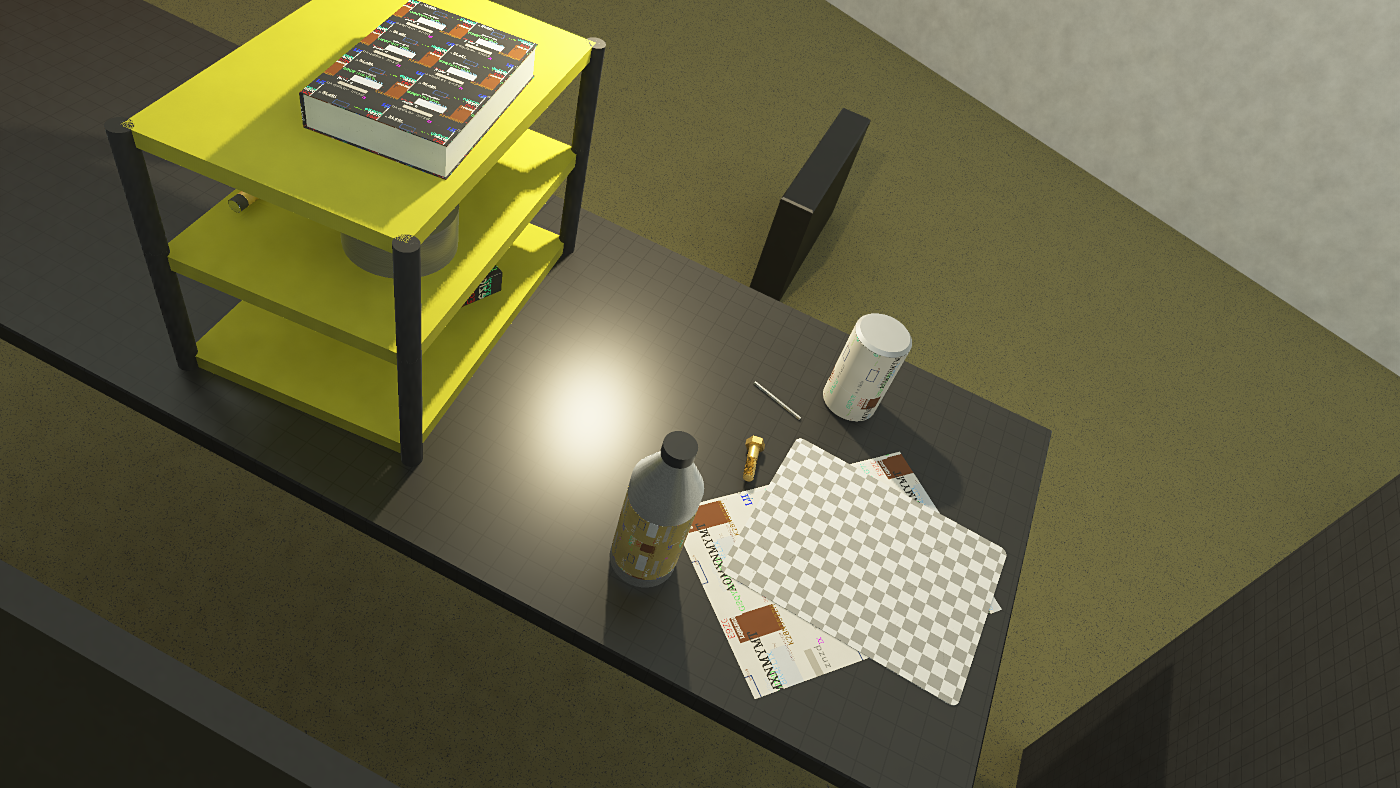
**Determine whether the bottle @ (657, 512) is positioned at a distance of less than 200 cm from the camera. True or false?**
True

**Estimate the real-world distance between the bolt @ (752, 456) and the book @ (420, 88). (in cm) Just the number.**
49.2

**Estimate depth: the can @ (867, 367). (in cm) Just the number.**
101.9

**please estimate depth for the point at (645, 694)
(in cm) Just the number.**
157.6

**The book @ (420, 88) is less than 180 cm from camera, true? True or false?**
True

